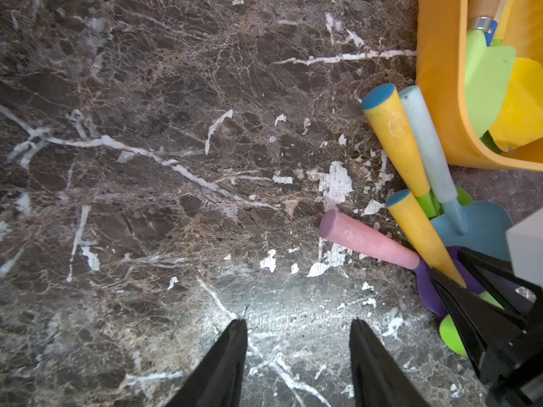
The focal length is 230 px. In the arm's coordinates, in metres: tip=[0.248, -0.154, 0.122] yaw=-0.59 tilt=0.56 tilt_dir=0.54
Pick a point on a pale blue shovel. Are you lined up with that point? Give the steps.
Pale blue shovel: pixel (471, 226)
Going straight down, the gripper lands at: (266, 267)
Error right in the picture ~ 0.194 m
Error up in the picture ~ 0.032 m
Picture right, in the arm's axes = (cos(yaw), sin(yaw)) = (cos(-0.59), sin(-0.59)) = (0.831, -0.556)
Picture up, in the arm's axes = (-sin(yaw), cos(yaw)) = (0.556, 0.831)
Move = error right * picture right + error up * picture up = 0.194 * (0.831, -0.556) + 0.032 * (0.556, 0.831) = (0.179, -0.081) m
New position = tip + move = (0.248, -0.154) + (0.179, -0.081) = (0.427, -0.235) m
Distance to move = sqrt(0.179**2 + (-0.081)**2) = 0.196 m
Lined up (within 0.02 m)? 0.196 >= 0.02, so no
